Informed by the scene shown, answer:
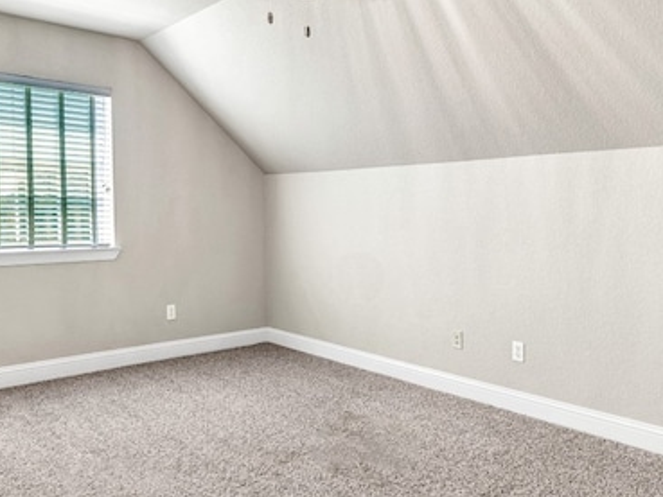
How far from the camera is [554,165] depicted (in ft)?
11.1

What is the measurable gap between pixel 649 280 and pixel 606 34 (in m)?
1.21

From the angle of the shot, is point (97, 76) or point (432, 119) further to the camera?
point (97, 76)

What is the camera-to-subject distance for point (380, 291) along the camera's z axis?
4375 mm

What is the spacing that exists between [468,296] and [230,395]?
1576 mm

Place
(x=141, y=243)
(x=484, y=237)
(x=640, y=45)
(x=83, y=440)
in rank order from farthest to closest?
(x=141, y=243), (x=484, y=237), (x=83, y=440), (x=640, y=45)

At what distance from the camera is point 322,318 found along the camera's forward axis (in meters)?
4.84

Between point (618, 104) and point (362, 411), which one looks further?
point (362, 411)

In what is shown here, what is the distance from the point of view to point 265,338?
5317 mm

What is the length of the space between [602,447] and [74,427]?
2665 millimetres

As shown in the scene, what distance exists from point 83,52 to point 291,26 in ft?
5.49

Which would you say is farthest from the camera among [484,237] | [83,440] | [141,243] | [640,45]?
[141,243]

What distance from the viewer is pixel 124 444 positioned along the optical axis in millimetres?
3041

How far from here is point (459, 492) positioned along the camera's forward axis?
8.39ft

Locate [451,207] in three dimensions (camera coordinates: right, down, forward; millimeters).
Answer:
(743, -259, 3893)

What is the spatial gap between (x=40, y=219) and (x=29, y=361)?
95 centimetres

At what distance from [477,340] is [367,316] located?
3.02 feet

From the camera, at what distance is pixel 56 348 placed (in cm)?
419

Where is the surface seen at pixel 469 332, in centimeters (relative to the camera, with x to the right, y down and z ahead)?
(84, 51, 383)

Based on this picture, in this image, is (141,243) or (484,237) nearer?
(484,237)

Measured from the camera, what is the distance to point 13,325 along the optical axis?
398 cm

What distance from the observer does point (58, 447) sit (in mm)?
2982

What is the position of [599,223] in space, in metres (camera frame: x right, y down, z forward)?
(1.36, -0.13, 3.23)
